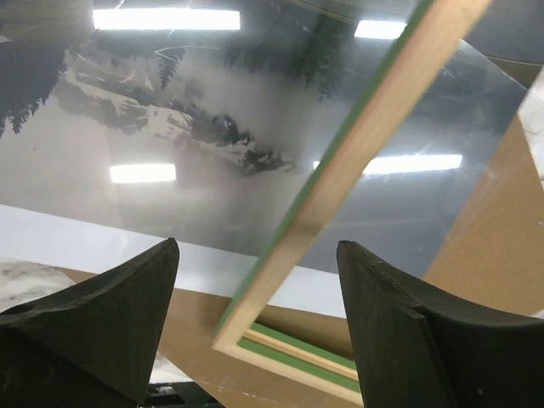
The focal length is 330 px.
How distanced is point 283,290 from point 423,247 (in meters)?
0.11

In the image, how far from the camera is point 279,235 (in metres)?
0.17

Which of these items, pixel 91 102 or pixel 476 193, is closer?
pixel 91 102

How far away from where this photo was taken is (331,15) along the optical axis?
0.581 ft

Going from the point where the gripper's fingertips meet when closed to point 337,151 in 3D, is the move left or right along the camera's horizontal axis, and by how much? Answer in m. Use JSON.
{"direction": "right", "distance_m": 0.032}

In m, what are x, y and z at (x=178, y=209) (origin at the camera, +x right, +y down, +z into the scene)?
(-0.062, 0.001, 0.213)

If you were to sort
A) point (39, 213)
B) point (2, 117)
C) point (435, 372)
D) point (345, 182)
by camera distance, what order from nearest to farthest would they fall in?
point (435, 372)
point (345, 182)
point (2, 117)
point (39, 213)

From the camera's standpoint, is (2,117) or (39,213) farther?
(39,213)

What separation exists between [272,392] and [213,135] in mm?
223

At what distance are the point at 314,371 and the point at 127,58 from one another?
241mm

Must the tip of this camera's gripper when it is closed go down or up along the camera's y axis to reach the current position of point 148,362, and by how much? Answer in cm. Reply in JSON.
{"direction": "down", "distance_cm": 3.4}

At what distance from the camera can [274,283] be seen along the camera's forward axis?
7.30 inches

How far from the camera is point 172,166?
20.2cm

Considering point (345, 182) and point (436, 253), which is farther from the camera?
point (436, 253)

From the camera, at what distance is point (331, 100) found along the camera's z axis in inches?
7.70

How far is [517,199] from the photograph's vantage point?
23.7 centimetres

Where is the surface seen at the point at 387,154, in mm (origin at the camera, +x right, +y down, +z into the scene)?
(72, -34, 213)

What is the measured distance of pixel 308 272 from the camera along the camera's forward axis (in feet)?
0.80

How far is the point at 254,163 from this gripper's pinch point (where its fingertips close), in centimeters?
7.4

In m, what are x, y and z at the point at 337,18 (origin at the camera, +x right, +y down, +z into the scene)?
(0.034, -0.102, 0.178)

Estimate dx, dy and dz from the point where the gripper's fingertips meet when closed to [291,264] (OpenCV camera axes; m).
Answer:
(0.015, 0.011, 0.026)

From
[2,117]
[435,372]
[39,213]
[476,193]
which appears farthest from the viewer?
[476,193]

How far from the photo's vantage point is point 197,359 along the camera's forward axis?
266mm

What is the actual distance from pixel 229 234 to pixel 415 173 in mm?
130

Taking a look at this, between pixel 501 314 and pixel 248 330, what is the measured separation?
0.628ft

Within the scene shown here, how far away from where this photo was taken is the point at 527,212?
0.794 ft

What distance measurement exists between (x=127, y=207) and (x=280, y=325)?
14.4cm
